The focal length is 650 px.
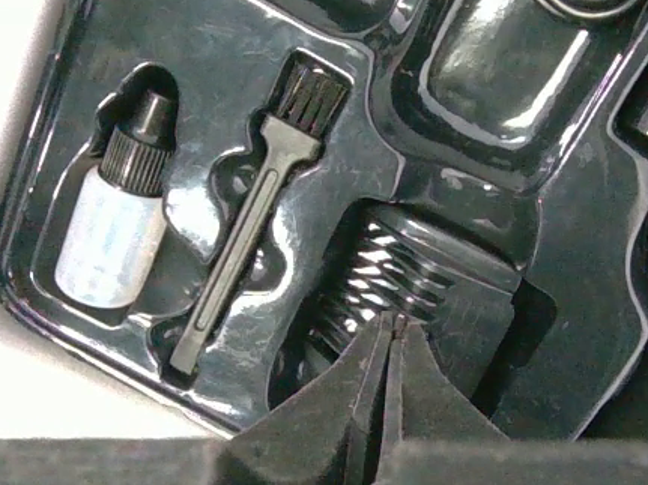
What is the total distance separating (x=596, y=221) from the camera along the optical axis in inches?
4.95

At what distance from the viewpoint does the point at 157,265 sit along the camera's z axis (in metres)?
0.160

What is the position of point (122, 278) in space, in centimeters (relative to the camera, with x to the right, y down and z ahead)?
(-4.7, 0.9, 16.1)

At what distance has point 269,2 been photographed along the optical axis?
0.136 meters

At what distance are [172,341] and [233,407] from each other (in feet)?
0.071

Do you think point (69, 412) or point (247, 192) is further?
point (69, 412)

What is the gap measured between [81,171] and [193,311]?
4.0 cm

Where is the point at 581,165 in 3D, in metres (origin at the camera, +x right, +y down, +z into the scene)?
(0.051, -0.015, 0.125)

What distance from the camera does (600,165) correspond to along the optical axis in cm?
12.3

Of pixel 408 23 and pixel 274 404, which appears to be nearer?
pixel 408 23

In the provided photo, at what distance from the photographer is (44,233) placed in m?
0.162

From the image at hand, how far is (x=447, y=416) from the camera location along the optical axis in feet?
0.279

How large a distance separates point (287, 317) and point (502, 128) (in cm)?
6.4

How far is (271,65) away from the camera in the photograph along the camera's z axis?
0.138 meters

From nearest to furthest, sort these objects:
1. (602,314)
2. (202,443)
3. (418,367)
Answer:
(202,443) < (418,367) < (602,314)

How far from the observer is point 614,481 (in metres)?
0.030

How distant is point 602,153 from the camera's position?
0.403 ft

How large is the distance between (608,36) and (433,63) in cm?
3.6

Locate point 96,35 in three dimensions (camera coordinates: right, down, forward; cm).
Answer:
(-4.7, -4.4, 14.5)

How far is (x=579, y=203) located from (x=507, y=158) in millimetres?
18

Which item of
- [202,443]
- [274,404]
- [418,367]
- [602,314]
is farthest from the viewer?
[274,404]

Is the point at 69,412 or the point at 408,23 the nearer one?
the point at 408,23

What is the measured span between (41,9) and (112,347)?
0.077 meters
